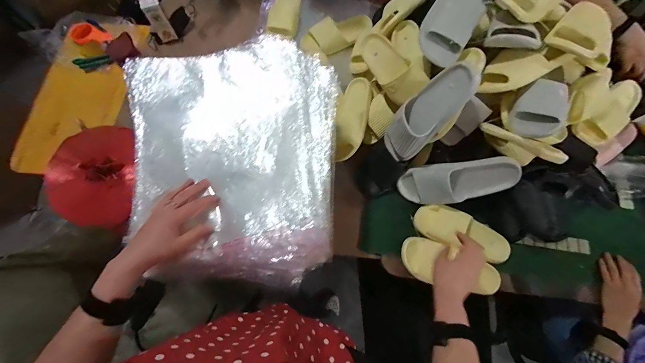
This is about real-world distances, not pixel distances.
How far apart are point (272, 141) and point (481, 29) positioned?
63.3cm

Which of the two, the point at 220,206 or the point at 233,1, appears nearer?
the point at 220,206

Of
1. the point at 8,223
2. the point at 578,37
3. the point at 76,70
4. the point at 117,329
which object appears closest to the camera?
the point at 117,329

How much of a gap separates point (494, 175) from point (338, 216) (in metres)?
0.416

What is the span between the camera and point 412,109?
0.700m

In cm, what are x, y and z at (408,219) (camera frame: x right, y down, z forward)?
(25.4, 11.1, 81.6)

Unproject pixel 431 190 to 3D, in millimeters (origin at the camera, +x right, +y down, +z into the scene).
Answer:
(297, 25, 753)

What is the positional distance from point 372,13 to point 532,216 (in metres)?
0.900

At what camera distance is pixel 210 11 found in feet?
3.421

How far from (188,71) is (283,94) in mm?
198

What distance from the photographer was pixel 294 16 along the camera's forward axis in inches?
39.17

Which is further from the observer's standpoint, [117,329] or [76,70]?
[76,70]

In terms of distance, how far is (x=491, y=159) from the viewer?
0.688 metres

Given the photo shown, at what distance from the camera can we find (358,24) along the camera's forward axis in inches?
37.67

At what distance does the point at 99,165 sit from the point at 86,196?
0.132 meters

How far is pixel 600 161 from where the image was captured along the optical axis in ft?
2.895

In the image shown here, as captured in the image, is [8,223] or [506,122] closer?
[506,122]

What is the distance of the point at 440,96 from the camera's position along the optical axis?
65.1cm

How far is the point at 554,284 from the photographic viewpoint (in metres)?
0.837

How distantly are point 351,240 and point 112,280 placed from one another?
1.805ft

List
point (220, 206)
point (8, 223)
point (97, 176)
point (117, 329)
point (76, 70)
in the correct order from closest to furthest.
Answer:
1. point (117, 329)
2. point (220, 206)
3. point (97, 176)
4. point (76, 70)
5. point (8, 223)

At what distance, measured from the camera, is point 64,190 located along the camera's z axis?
0.736 m

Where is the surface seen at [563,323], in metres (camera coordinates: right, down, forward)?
(0.748, 0.441, 0.858)
